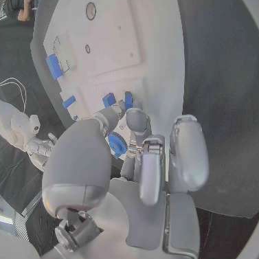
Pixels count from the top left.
Compute the depth difference, the point at 64,98 minus the point at 116,40.
(A) 18 cm
(B) 10 cm
(C) 33 cm

A

Find the real distance, not the image one, between the point at 110,101 and the peg at pixel 129,99.
(A) 10 cm
(B) 2 cm
(C) 6 cm
(D) 4 cm

D

distance camera the point at 104,30
(A) 16 cm
(B) 10 cm

B

Which is closer: the point at 148,52, the peg at pixel 129,99?
(A) the peg at pixel 129,99
(B) the point at 148,52

B

How far back from the lens is the point at 174,111?
(A) 48 cm
(B) 6 cm
(C) 24 cm
(D) 12 cm

D

does the point at 110,101 exceed 30 cm in distance from the camera
(A) No
(B) Yes

A

what depth is the point at 92,67 at
(A) 44 cm
(B) 25 cm
(C) 14 cm

C

